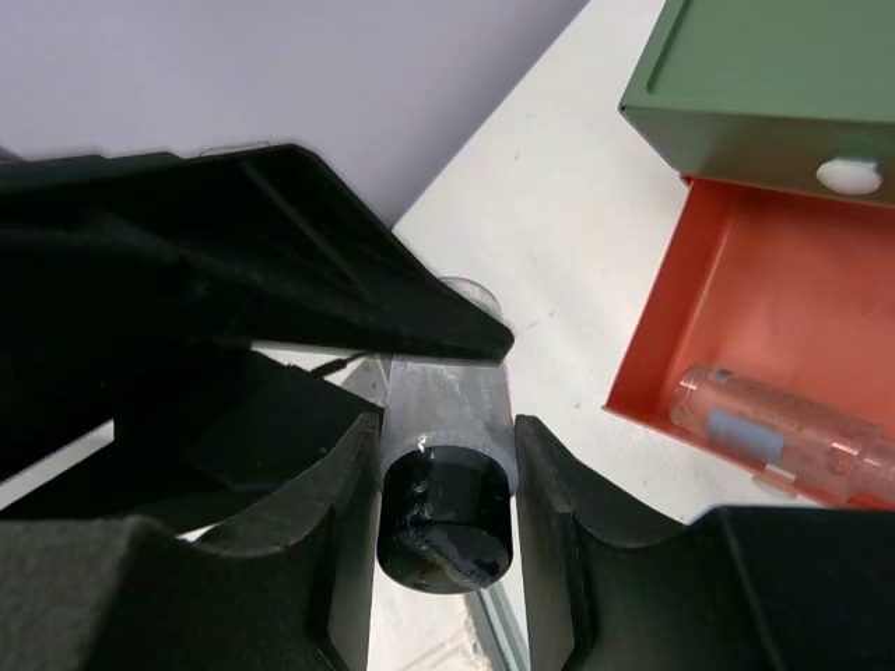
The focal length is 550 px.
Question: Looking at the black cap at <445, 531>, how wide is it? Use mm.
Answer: 26 mm

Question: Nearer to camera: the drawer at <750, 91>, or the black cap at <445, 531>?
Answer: the black cap

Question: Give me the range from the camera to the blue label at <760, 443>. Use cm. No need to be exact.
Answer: 28 cm

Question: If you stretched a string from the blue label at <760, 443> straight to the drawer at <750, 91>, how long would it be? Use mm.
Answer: 171 mm

